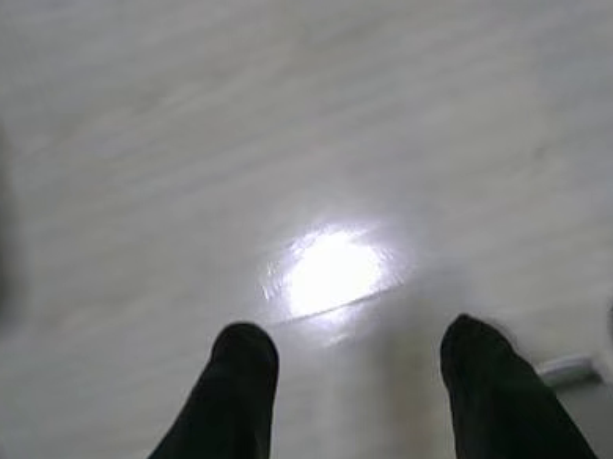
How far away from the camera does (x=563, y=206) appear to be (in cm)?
61.6

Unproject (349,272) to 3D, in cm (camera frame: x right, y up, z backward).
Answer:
(4.4, -4.4, -64.4)

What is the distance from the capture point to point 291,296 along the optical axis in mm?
648

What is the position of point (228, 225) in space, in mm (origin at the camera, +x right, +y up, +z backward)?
(-79, 3, -657)

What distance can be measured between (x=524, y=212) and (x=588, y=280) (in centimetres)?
8.8

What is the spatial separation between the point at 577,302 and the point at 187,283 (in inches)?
15.07

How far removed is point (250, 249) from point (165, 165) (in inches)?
5.06

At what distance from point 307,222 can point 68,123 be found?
0.976 feet

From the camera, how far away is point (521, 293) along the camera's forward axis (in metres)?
0.611

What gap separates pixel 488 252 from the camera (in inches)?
24.40

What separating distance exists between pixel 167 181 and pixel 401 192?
0.242 meters

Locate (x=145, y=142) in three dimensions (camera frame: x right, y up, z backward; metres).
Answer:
(-0.170, 0.092, -0.688)

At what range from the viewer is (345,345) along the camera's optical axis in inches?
24.62

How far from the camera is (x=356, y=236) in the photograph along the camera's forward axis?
646 millimetres

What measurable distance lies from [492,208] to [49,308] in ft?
1.559

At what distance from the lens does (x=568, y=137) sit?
24.63 inches

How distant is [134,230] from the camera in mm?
673

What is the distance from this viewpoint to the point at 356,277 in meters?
0.642
